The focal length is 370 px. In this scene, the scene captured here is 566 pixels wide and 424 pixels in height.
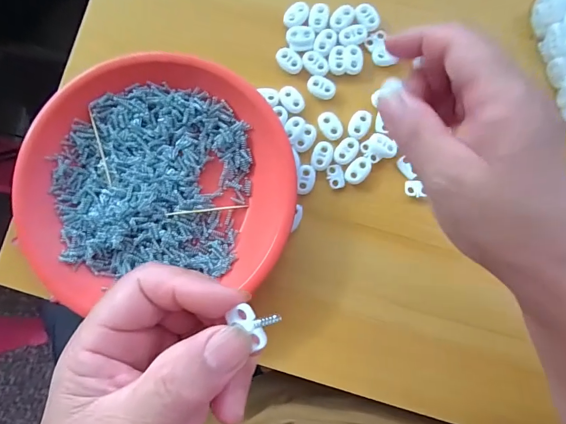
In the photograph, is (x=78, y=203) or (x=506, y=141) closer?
(x=506, y=141)

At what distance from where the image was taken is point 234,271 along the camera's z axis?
265mm

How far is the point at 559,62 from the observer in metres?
0.27

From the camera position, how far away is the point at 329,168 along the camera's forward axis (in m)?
0.28

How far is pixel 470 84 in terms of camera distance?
16.1cm

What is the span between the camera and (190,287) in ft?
0.46

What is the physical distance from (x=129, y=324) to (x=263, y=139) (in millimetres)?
166

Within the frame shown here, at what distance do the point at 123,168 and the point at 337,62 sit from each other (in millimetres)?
182

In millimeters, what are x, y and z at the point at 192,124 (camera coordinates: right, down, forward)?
(-68, -66, 276)

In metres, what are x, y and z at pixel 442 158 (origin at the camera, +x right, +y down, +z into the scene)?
(0.071, -0.024, 0.165)

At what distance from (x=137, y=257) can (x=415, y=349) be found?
21.8 centimetres

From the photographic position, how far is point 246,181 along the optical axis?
11.03 inches

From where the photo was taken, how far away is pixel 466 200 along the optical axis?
16.2 centimetres

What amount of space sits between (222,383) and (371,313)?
17.4 cm

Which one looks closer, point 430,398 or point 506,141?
point 506,141

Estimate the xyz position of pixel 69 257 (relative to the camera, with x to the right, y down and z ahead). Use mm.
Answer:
(-153, 32, 260)

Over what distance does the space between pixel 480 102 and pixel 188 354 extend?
15.6 cm

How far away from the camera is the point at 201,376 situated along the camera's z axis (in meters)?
0.13

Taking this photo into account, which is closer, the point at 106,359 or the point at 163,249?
the point at 106,359

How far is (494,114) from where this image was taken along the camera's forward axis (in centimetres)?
15.4

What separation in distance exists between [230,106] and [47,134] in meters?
0.13
